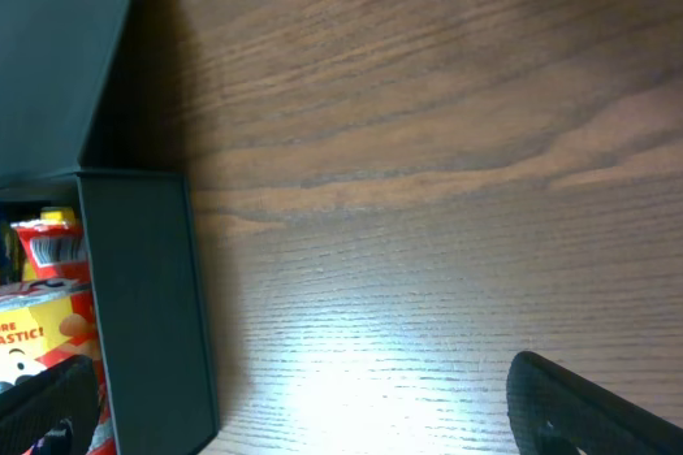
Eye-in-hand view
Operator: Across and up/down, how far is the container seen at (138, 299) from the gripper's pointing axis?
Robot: 89 millimetres left, 61 millimetres down
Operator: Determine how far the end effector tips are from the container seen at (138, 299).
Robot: 165 millimetres
